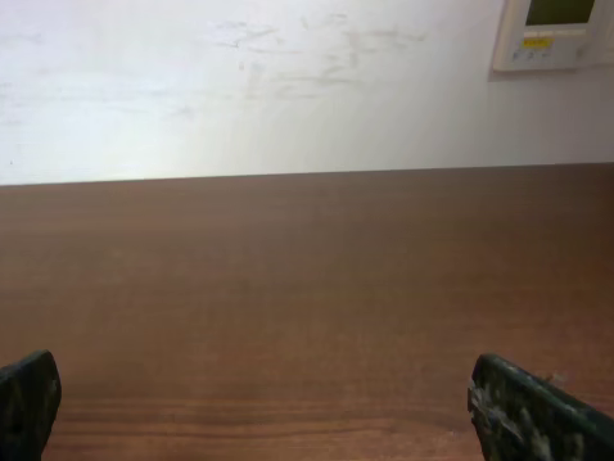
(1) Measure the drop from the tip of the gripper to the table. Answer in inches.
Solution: The fingertips are 6.7 inches off the table.
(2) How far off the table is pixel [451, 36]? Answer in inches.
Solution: Pixel [451, 36] is 7.3 inches above the table.
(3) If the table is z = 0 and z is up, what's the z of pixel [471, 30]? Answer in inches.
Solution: Measured up from the table, pixel [471, 30] is at 7.5 inches.
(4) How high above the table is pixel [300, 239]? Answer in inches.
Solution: Relative to the table, the height of pixel [300, 239] is 0.0 inches.
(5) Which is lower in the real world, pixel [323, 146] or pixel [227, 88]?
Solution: Of pixel [323, 146] and pixel [227, 88], pixel [323, 146] is lower.
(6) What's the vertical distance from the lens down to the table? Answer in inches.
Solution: The lens's height over the table is 9.7 inches.
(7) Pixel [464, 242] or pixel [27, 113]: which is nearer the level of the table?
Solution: The one that's lower is pixel [464, 242].
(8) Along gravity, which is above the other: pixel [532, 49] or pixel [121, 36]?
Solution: The one that's higher is pixel [121, 36].
